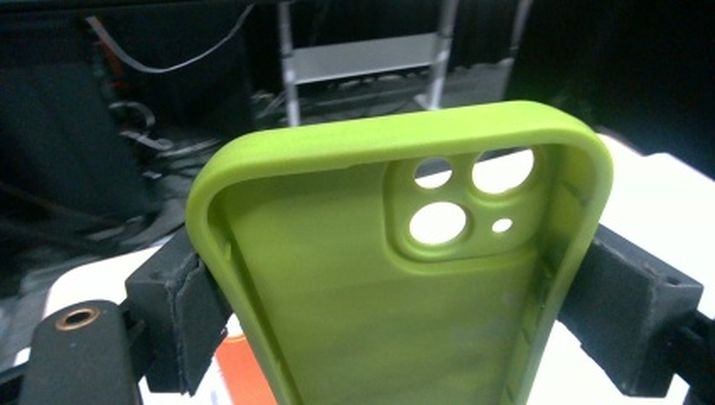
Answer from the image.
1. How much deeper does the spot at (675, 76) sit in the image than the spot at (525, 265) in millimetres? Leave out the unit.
1068
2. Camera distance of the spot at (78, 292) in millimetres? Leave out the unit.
361
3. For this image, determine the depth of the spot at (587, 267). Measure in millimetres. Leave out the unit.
73
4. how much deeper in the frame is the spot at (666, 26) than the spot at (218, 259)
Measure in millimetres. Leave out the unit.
1094
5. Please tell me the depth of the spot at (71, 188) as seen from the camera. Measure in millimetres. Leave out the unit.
1067
